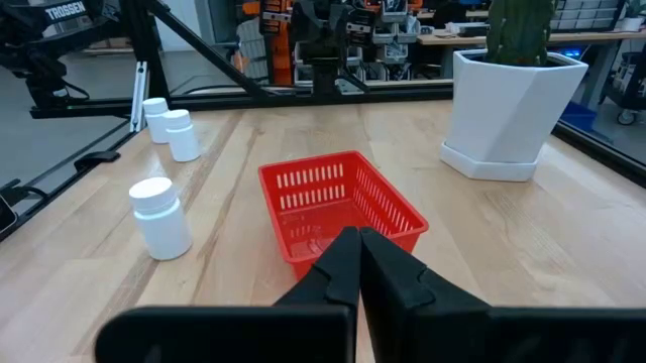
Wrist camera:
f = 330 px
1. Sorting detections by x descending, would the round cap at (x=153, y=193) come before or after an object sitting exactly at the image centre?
After.
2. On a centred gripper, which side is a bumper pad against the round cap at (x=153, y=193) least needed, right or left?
Right.
